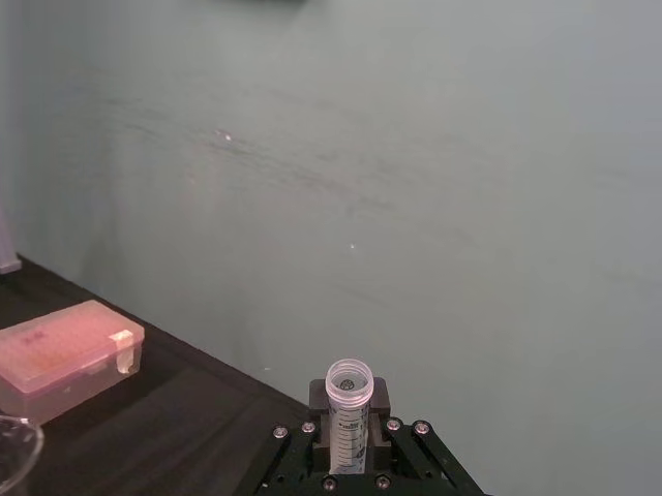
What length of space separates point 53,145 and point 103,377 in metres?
0.856

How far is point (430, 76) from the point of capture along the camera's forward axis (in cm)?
61.9

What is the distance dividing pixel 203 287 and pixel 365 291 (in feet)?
1.264

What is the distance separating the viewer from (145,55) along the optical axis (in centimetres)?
82.7

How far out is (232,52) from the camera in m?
0.749

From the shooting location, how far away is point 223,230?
2.788 ft

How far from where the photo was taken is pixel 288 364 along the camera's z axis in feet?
2.861

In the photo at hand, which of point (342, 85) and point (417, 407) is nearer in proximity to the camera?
point (342, 85)

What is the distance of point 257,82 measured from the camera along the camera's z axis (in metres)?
0.743

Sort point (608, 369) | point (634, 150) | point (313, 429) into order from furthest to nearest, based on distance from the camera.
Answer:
point (608, 369) → point (634, 150) → point (313, 429)

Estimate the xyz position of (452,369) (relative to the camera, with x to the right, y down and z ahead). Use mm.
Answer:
(218, 215, 720)

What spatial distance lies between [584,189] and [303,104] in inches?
18.25

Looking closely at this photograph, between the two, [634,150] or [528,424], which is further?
[528,424]

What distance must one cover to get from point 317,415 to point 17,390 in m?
0.318

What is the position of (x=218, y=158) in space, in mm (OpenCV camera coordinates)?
(-221, -180, 814)

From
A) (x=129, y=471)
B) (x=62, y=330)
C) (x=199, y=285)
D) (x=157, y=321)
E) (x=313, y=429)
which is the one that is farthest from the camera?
(x=157, y=321)

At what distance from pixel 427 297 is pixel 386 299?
7.5cm

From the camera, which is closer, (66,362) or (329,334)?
(66,362)

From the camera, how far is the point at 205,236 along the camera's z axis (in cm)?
87.3

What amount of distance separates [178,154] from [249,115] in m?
0.195

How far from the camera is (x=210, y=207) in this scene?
84.9cm

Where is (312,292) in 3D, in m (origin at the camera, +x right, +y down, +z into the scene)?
(-0.033, 0.087, 0.800)

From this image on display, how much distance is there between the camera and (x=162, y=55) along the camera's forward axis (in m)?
0.811
